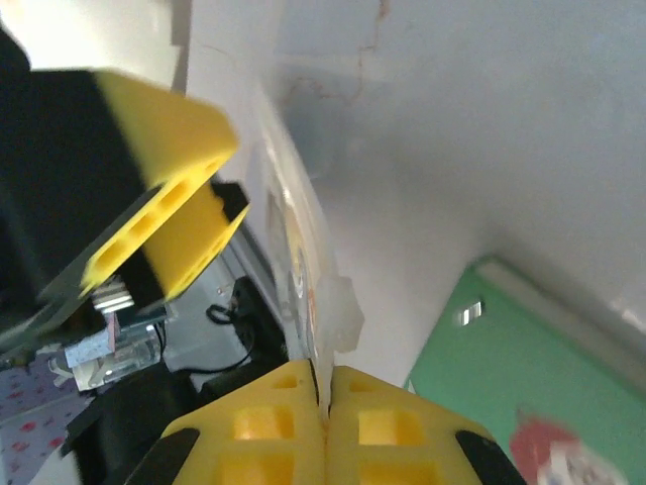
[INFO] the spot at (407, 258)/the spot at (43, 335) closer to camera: spot at (43, 335)
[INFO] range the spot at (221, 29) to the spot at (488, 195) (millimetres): 236
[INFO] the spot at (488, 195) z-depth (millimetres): 147
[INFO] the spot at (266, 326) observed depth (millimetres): 331
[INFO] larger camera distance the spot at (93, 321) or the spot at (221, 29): spot at (221, 29)
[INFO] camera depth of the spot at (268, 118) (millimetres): 255
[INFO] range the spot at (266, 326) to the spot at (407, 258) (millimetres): 177
